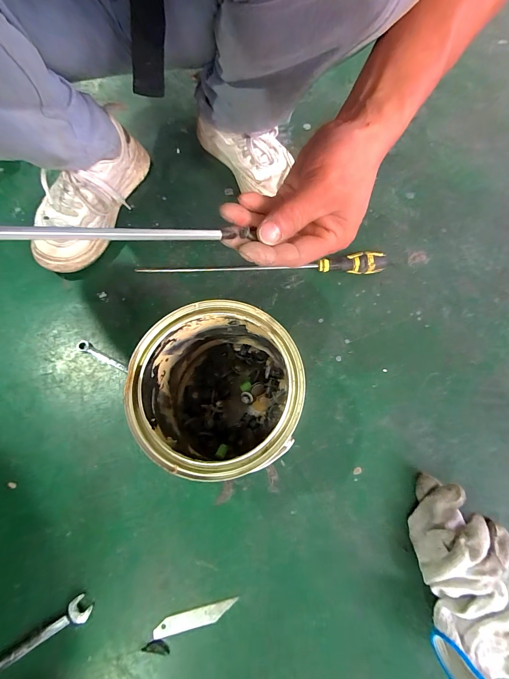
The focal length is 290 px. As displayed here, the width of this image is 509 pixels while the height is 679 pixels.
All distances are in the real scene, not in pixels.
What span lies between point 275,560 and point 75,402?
32.9 cm

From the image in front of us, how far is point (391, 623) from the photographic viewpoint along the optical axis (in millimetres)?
324

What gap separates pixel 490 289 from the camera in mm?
454

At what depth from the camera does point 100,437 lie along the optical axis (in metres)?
0.402

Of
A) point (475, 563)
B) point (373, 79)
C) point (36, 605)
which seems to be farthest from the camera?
point (36, 605)

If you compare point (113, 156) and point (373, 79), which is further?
point (113, 156)

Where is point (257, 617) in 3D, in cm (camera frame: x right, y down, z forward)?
(0.4, 31.4, 33.3)

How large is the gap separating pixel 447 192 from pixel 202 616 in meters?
0.731

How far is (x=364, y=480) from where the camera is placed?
375 millimetres

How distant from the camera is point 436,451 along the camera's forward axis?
15.02 inches

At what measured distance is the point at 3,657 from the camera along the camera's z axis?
325 millimetres

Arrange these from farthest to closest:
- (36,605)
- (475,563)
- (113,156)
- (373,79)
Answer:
(113,156) → (36,605) → (475,563) → (373,79)

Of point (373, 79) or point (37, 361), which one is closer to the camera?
point (373, 79)

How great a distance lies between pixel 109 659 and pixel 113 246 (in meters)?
0.526

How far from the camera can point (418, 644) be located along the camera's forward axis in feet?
1.038

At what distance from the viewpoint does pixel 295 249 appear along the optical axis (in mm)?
229

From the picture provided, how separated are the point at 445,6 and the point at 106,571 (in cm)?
61.4

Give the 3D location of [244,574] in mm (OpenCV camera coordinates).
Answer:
(-11, 276, 347)

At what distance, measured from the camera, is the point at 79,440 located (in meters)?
0.401

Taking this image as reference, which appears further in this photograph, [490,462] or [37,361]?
[37,361]

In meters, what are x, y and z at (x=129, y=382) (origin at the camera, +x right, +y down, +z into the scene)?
(-0.111, 0.038, 0.269)

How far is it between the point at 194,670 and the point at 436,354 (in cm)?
48.5

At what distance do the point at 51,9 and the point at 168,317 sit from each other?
28.1 cm
